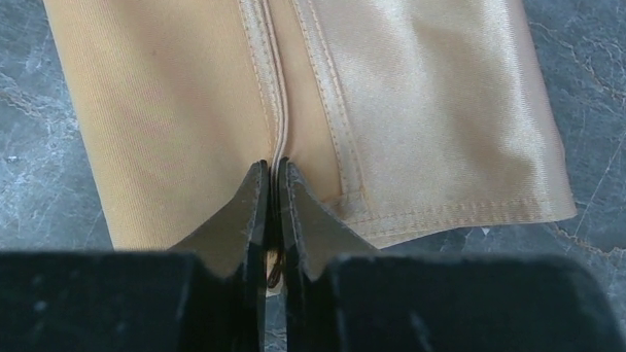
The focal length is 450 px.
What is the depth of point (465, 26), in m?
0.156
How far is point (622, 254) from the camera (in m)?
0.174
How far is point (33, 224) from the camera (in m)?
0.147
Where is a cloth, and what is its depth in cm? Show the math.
Location: (289, 22)
Opposite edges: (60, 61), (535, 57)
Span in the image = sqrt((535 - 60)**2 + (61 - 57)**2) = 475 px
Physical span ~ 16.1 cm
Distance = focal length * physical span / span in the image = 450 * 16.1 / 475 = 15.3 cm
